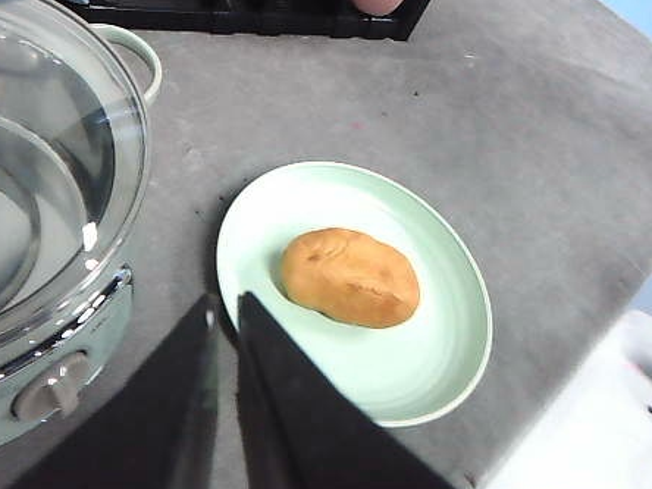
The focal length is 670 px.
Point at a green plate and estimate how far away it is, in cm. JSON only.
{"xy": [408, 372], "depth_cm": 45.5}
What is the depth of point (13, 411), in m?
0.300
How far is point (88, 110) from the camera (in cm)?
38.9
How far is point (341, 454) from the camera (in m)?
0.078
